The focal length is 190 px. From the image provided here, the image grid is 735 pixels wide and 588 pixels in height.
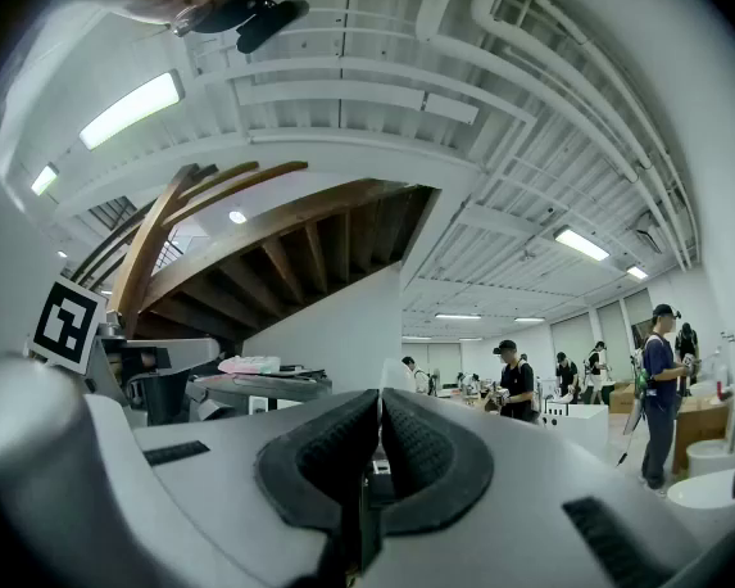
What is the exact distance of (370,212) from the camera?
1.423 meters

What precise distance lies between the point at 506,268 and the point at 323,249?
9.118ft

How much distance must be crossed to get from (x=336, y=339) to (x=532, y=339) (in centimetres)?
507.1

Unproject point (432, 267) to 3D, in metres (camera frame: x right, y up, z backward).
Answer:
(1.004, 0.408, -2.865)

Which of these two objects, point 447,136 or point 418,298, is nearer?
point 447,136

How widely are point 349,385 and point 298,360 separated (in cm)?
64.5

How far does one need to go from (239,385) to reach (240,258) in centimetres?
86.0

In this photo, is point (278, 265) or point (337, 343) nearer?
point (278, 265)

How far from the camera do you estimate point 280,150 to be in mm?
1046

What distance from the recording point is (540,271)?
258.0 centimetres

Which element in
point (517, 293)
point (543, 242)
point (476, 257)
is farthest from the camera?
point (517, 293)

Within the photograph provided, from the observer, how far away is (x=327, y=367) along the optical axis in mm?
2091

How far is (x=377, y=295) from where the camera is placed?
7.896 ft

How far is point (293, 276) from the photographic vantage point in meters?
1.678

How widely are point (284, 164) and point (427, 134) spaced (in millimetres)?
1016

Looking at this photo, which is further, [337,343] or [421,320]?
[421,320]

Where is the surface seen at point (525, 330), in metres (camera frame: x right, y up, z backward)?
(4.292, -1.002, -4.293)

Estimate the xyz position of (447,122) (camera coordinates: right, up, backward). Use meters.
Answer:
(0.522, 1.181, -1.007)

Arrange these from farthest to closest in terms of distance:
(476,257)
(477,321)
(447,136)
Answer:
(477,321) > (476,257) > (447,136)

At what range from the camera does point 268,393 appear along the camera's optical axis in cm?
71.4

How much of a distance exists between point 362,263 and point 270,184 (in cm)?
127.0

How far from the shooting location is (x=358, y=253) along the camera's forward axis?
198.7 centimetres

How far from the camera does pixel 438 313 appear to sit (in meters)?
4.093
